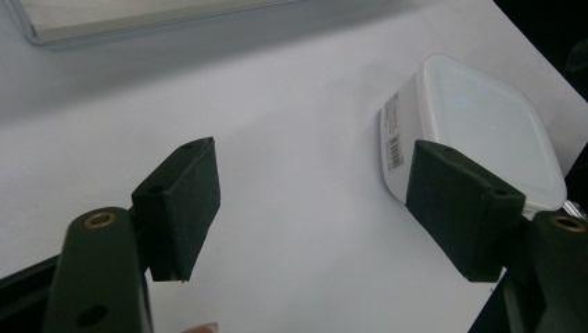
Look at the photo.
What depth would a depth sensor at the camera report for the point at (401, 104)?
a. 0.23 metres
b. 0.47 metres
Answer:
a
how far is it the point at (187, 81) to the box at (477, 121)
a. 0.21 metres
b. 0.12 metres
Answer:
a
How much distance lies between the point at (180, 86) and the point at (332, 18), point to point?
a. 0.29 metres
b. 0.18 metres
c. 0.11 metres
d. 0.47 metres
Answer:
b
